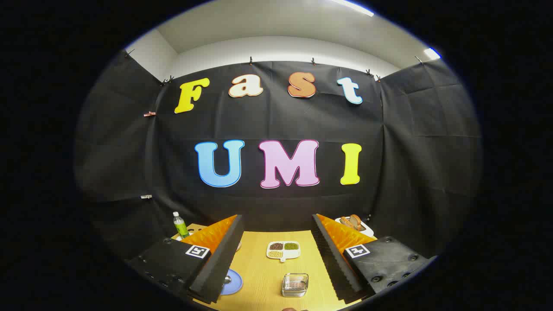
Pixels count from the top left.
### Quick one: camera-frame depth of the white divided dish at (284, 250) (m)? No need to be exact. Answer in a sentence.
The white divided dish at (284, 250) is at a depth of 0.55m.

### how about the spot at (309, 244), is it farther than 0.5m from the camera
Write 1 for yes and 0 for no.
1

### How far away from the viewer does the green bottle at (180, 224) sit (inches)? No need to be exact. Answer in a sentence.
The green bottle at (180, 224) has a depth from the camera of 21in.

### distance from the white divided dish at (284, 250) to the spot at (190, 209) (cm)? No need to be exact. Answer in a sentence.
The distance from the white divided dish at (284, 250) to the spot at (190, 209) is 72cm.

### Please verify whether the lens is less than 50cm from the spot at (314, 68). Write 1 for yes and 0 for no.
0

